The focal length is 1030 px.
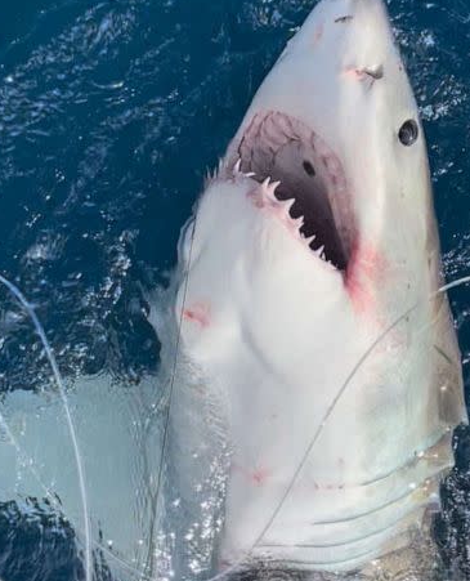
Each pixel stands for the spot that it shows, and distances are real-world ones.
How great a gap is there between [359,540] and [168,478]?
0.47 m

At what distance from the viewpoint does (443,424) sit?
7.75ft

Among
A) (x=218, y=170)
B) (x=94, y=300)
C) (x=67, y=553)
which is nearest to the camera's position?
(x=218, y=170)

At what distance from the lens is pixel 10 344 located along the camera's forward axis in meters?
2.83

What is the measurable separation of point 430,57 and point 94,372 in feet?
5.17

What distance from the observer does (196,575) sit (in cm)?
244

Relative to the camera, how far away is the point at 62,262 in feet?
9.85

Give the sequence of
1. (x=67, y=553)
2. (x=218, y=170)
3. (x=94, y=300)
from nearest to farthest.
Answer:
(x=218, y=170) → (x=67, y=553) → (x=94, y=300)

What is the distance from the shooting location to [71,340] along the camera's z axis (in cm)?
288

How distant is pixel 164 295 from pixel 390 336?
0.59m

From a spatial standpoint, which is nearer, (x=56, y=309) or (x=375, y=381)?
(x=375, y=381)

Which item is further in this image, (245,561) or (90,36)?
(90,36)

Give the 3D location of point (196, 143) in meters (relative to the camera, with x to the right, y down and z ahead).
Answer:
(-0.12, -0.47, 3.29)

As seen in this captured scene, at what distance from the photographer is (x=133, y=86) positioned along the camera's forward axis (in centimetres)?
330

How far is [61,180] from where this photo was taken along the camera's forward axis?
10.3 ft

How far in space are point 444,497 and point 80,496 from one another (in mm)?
986

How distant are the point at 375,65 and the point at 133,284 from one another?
45.7 inches

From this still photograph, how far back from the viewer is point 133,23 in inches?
134

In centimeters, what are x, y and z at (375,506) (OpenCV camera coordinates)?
(31, 48, 228)

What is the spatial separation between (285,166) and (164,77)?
135 cm

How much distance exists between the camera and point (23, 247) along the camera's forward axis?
3.01 metres

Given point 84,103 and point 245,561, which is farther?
point 84,103

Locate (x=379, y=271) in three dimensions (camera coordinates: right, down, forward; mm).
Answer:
(286, -38, 2056)
